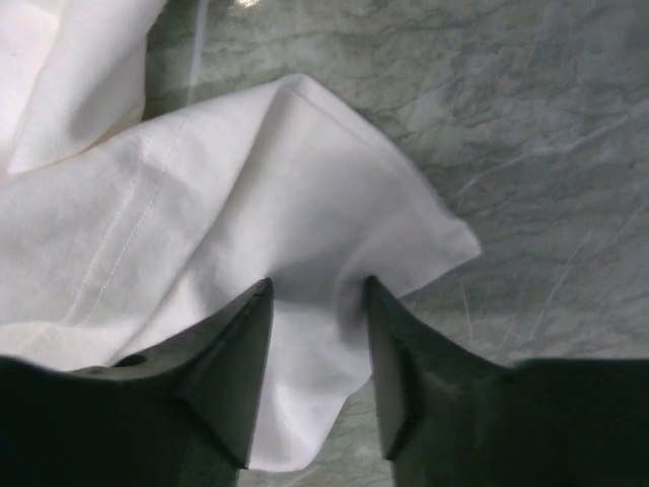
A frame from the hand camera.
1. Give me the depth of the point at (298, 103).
Approx. 12.2 cm
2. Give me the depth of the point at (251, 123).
Approx. 12.0 cm
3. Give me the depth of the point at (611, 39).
Approx. 11.0 cm
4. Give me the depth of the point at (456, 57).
Approx. 11.4 cm
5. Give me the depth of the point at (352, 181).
Approx. 13.2 cm
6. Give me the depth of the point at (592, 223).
Approx. 13.5 cm
